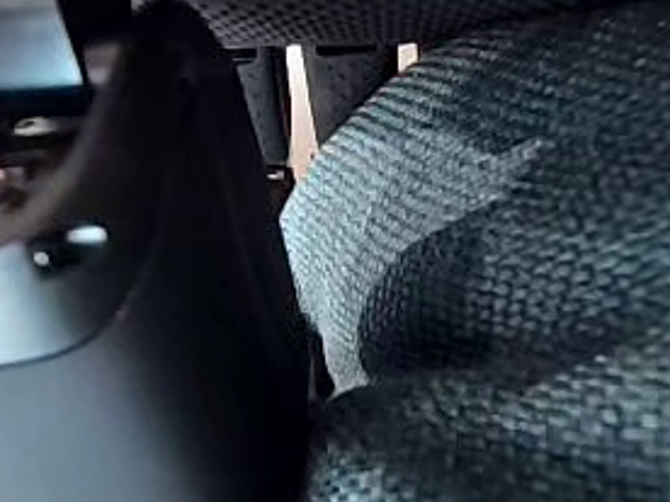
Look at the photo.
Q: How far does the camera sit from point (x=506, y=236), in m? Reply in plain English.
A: Measured from the camera, point (x=506, y=236) is 0.068 metres away.
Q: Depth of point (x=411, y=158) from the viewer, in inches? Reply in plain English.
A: Looking through the camera, point (x=411, y=158) is about 3.2 inches away.
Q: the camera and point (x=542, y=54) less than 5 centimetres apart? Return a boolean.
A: false
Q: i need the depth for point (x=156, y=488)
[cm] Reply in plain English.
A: The distance from the camera to point (x=156, y=488) is 6.2 centimetres.
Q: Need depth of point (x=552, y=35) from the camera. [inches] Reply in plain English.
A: Relative to the camera, point (x=552, y=35) sits at a depth of 2.9 inches.
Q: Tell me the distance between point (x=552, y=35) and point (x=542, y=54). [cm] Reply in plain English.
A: The distance from point (x=552, y=35) to point (x=542, y=54) is 0.2 centimetres.
